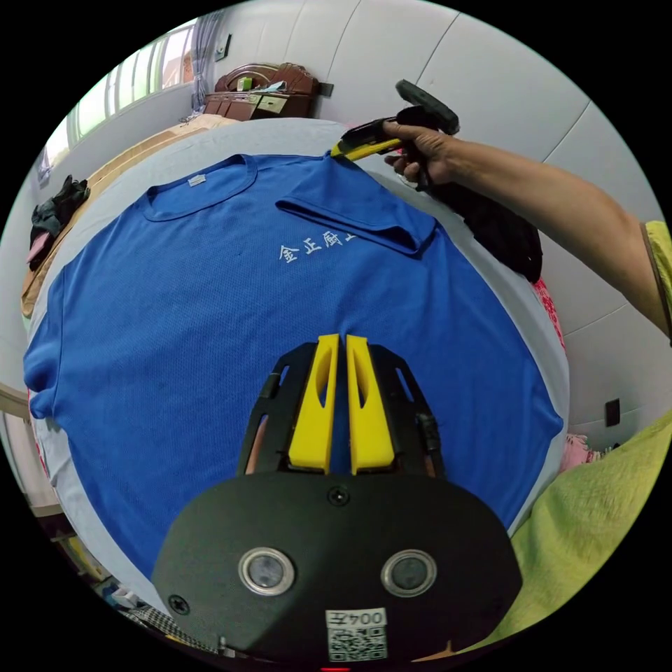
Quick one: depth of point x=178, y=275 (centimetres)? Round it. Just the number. 16
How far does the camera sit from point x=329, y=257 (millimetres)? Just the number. 201
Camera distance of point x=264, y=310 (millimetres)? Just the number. 167
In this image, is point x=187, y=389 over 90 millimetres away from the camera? yes
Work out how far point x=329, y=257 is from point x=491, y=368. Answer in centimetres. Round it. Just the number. 24
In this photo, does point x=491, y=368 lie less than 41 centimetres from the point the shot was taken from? yes
